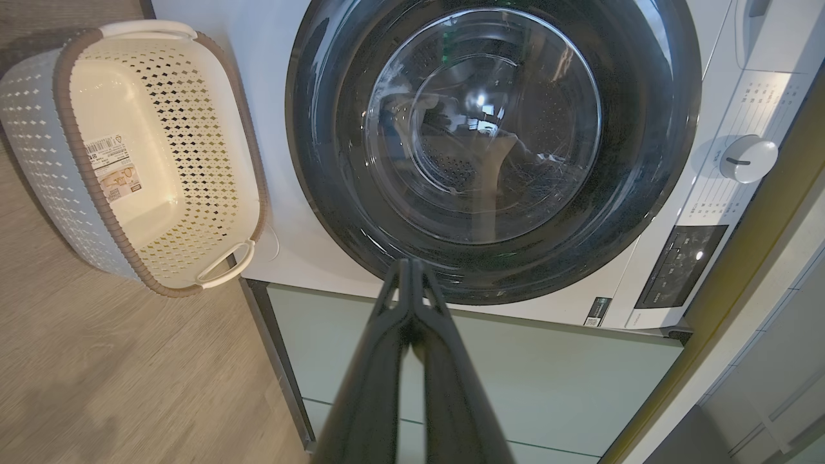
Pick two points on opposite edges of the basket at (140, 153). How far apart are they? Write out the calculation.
Actual size ≈ 28.4 cm
Endpoints: (92, 29), (195, 292)
Apparent size = √((195 - 92)² + (292 - 29)²) = 282 px
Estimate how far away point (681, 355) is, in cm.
49.5
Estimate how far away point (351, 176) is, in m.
0.449
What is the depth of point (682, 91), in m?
0.308
